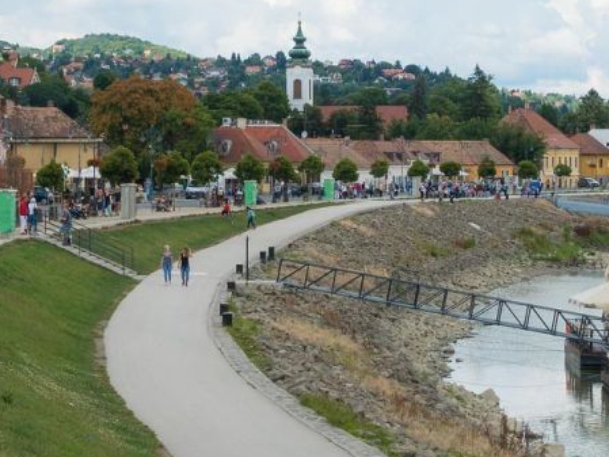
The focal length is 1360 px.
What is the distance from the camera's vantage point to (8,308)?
2955 centimetres

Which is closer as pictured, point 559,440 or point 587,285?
point 559,440

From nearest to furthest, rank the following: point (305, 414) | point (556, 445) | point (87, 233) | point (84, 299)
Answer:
point (305, 414) → point (556, 445) → point (84, 299) → point (87, 233)

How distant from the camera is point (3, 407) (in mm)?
17582

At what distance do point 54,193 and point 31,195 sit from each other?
27.9 feet

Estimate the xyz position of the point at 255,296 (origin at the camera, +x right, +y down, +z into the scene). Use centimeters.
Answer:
(-151, 209, 4199)

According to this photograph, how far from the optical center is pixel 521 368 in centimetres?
4102

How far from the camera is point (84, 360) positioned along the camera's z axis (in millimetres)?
27570

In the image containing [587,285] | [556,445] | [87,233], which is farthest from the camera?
[587,285]

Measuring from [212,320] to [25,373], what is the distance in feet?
41.5

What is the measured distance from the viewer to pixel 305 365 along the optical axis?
29.8 meters

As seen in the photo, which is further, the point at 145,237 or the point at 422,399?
the point at 145,237

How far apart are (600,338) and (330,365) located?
13458mm

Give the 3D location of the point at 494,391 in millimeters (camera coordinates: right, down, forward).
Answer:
(4919, 4229, 36188)

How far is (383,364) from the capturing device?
119 ft

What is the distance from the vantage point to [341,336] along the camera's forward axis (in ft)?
127

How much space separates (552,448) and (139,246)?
27.3 metres

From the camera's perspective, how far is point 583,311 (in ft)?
175

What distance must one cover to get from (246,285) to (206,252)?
12423mm

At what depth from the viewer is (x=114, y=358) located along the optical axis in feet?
92.6

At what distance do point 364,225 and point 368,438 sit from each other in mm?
53700

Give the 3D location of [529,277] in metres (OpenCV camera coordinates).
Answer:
(11.79, 2.54, 72.88)

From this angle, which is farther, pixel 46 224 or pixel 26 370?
pixel 46 224
